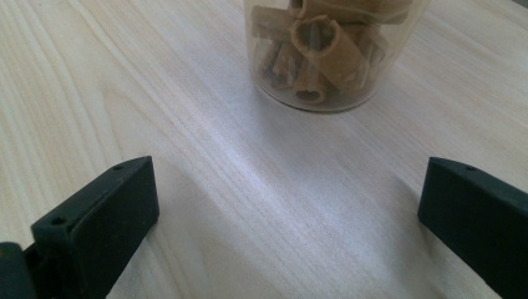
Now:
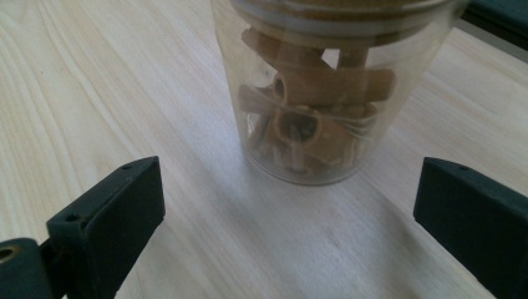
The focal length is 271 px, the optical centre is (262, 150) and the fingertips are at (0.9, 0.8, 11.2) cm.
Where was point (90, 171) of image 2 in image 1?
[96, 97]
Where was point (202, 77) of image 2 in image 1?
[210, 15]
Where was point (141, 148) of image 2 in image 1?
[148, 77]
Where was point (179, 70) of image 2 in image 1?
[186, 7]
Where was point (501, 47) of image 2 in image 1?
out of view
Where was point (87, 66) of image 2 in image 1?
[89, 0]
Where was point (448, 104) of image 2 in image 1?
[456, 45]
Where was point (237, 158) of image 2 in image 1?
[247, 88]
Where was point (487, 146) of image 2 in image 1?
[492, 84]
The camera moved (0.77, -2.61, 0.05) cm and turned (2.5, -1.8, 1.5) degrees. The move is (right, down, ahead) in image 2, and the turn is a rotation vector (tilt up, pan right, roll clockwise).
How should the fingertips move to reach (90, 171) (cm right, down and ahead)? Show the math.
Match in image 1: (96, 97)
Lens distortion: small
Without the rotation = (96, 97) rotated by (-2.5, 1.8, -1.5) degrees = (107, 114)
Parallax in y = 114 − 171 = -57 px
Pixels from centre = 114 − 150 = -36 px
Depth = (focal length × move down − pixels from centre × move ahead) ÷ parallax = (271 × (-2.61) − (-36) × 0.05) ÷ (-57) = (-707.31 − (-1.8)) ÷ (-57) = -705.51 ÷ (-57) = 12.4 cm
Right of the camera = (x − centre x) × depth ÷ focal length = (90 − 262) × 12.4 ÷ 271 = -7.9 cm
Down from the camera = (y − centre y) × depth ÷ focal length = (171 − 150) × 12.4 ÷ 271 = 1.0 cm
Offset = (right, down, depth) − fingertips = (-7.9, 1.0, 12.4) − (0.9, 0.8, 11.2) = (-8.8, 0.2, 1.2) cm
Between the fingers? no
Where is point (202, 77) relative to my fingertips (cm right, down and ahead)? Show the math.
Match in image 1: (210, 15)
Lens distortion: small
Without the rotation = (210, 15) rotated by (-2.5, 1.8, -1.5) degrees = (216, 31)
Parallax in y = 31 − 77 = -46 px
Pixels from centre = 31 − 150 = -119 px
Depth = (focal length × move down − pixels from centre × move ahead) ÷ parallax = (271 × (-2.61) − (-119) × 0.05) ÷ (-46) = (-707.31 − (-5.95)) ÷ (-46) = -701.36 ÷ (-46) = 15.2 cm
Right of the camera = (x − centre x) × depth ÷ focal length = (202 − 262) × 15.2 ÷ 271 = -3.4 cm
Down from the camera = (y − centre y) × depth ÷ focal length = (77 − 150) × 15.2 ÷ 271 = -4.1 cm
Offset = (right, down, depth) − fingertips = (-3.4, -4.1, 15.2) − (0.9, 0.8, 11.2) = (-4.3, -4.9, 4.0) cm
Between the fingers? no
